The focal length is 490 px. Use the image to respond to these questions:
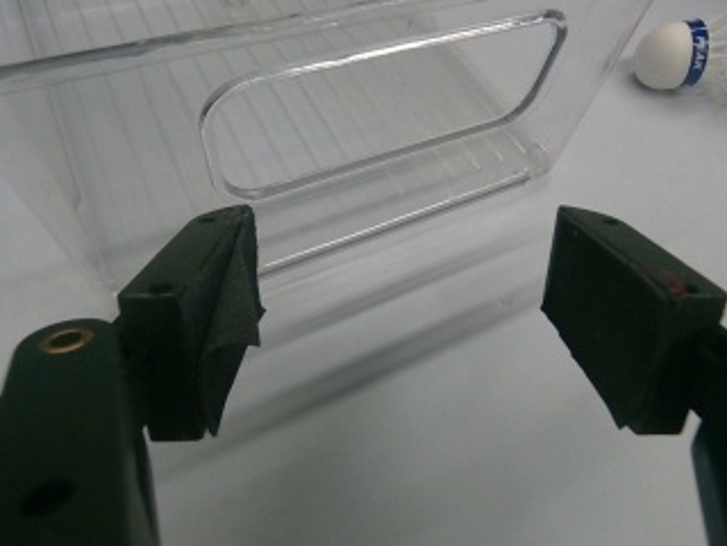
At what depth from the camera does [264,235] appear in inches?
6.09

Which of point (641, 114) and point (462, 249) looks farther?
point (641, 114)

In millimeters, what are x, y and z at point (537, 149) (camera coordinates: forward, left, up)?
(182, -65, 46)

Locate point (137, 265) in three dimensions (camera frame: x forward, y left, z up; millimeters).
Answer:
(145, 65, 2)

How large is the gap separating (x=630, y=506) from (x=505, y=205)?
98mm

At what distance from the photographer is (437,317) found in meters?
0.147

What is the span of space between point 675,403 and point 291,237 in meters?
0.111

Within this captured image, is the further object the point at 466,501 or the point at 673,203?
the point at 673,203

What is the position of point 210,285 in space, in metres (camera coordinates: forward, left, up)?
(0.082, 0.025, -0.002)

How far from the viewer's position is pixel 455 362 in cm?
14.0

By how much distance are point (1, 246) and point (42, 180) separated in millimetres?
74

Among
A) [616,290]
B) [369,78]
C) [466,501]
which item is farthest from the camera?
[369,78]

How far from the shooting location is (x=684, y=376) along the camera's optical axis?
0.075m

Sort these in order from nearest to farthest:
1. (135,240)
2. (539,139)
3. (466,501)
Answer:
(466,501) < (135,240) < (539,139)

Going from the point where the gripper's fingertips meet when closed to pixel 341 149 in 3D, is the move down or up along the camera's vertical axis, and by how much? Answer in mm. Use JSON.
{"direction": "up", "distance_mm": 39}

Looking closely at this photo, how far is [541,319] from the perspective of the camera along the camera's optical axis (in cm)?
15.0

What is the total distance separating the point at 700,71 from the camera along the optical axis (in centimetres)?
19.4

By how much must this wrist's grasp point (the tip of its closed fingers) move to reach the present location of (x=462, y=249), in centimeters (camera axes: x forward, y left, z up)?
(5.3, -2.4, 0.3)

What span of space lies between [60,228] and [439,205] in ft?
0.361

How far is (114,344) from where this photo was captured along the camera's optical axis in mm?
70

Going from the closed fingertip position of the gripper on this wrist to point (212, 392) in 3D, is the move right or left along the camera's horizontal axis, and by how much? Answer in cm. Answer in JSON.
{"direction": "left", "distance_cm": 3.3}

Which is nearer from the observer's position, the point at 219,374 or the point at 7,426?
the point at 7,426

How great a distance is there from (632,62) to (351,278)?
0.176m

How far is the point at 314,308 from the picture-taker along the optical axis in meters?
0.145

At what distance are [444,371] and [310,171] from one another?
80mm

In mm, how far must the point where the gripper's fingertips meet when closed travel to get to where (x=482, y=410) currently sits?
56

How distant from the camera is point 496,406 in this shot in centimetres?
13.5
